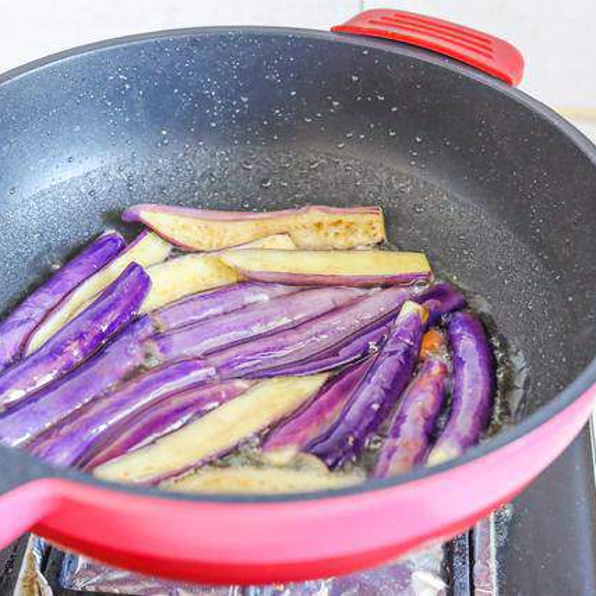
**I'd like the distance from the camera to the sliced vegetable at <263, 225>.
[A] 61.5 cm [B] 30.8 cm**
A

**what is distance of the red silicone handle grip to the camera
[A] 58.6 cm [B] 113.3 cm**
A

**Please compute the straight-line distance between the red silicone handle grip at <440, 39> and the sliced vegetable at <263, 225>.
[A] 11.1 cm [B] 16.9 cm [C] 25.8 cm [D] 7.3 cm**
A

